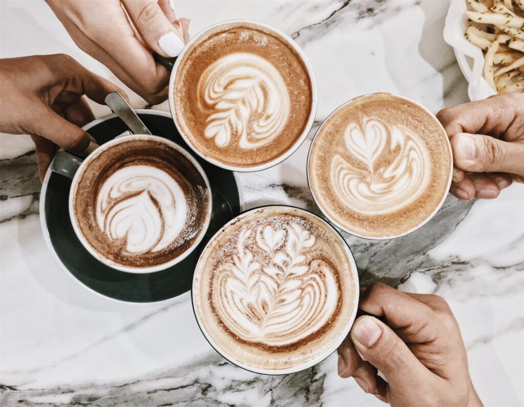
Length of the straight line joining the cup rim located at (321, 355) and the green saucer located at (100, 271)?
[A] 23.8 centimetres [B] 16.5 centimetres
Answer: [B]
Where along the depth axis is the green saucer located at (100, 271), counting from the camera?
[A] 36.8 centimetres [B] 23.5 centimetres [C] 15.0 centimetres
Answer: [A]
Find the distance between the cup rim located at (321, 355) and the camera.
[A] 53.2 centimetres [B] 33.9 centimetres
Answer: [B]
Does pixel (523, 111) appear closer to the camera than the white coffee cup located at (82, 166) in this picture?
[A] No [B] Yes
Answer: [A]
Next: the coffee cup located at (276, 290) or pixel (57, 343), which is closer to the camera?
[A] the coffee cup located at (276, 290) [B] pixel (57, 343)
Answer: [A]
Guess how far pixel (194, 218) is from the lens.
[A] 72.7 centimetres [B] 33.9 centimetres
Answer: [B]
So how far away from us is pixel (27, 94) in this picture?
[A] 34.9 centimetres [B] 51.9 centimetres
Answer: [A]
